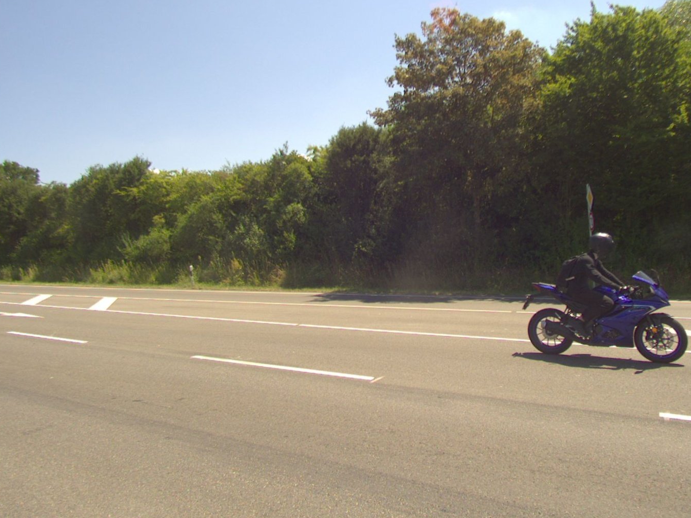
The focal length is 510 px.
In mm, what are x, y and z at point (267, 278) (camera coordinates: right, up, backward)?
(-3741, -930, -24879)

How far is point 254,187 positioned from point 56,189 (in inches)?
791

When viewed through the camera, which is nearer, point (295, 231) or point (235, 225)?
point (295, 231)

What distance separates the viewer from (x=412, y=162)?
1786 centimetres

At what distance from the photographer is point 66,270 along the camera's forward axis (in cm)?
3551

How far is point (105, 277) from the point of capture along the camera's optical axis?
3198 cm

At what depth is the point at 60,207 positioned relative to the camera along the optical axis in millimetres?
39876

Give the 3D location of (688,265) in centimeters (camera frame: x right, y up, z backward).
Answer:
(1106, -21, -1613)

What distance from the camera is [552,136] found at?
16.3 meters

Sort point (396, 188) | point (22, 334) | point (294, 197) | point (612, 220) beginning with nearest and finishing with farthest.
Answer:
point (22, 334) → point (612, 220) → point (396, 188) → point (294, 197)

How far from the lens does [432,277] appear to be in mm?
20338

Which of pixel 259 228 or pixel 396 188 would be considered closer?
pixel 396 188

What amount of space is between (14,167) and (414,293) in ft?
156

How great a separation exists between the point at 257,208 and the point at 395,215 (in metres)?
8.57

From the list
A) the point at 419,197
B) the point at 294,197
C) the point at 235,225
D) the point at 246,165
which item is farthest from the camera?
the point at 246,165

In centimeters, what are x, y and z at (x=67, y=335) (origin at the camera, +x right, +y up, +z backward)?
(-559, -150, -1058)

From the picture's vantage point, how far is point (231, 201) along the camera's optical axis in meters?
27.8

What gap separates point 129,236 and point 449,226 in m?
23.4

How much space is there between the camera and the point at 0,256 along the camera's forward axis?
146 ft

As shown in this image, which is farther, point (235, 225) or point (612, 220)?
point (235, 225)

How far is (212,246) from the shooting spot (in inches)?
1120

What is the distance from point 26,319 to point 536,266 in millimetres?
16280

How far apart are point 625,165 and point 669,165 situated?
1381mm
